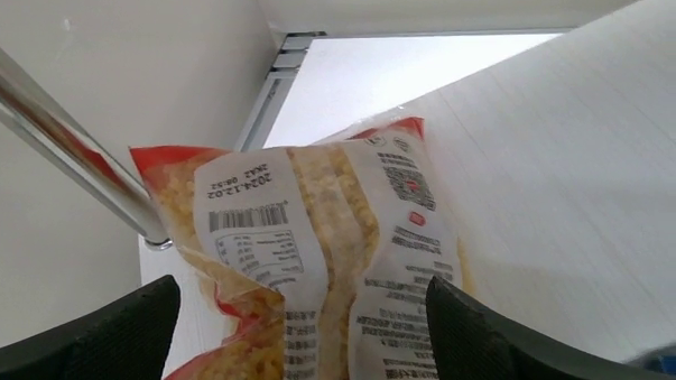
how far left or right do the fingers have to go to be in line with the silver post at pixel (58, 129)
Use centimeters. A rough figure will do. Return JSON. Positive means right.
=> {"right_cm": -12}
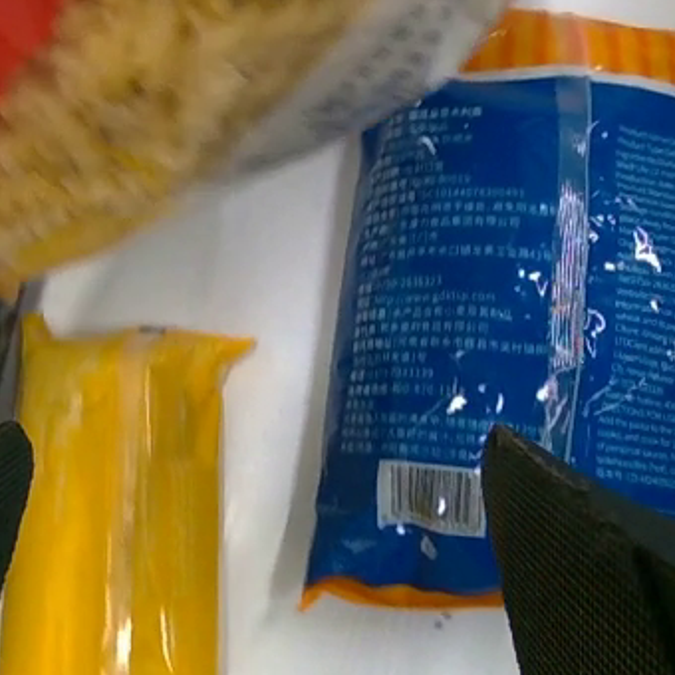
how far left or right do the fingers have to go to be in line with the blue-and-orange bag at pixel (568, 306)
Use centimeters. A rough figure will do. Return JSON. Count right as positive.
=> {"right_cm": 11}
